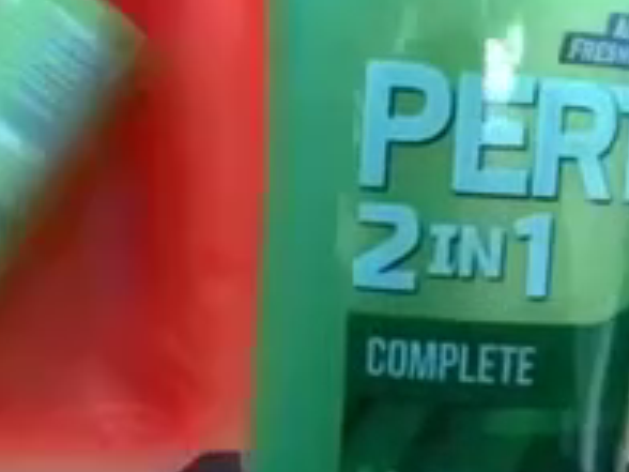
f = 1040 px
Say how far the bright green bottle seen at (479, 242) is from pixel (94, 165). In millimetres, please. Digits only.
168
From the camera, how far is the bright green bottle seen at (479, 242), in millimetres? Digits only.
77
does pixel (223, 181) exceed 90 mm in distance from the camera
yes
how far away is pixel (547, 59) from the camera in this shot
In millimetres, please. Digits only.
76
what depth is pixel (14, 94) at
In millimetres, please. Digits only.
196
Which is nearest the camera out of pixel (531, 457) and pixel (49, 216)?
pixel (531, 457)
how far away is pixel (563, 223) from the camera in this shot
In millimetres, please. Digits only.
77
